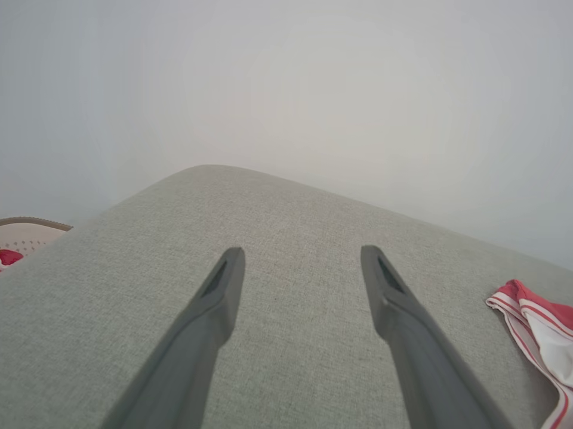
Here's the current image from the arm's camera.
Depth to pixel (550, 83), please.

around 17.8 inches

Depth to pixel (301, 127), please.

around 24.4 inches

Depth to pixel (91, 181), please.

around 32.1 inches

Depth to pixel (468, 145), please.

around 21.3 inches

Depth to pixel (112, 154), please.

around 32.0 inches

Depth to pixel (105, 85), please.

around 28.3 inches

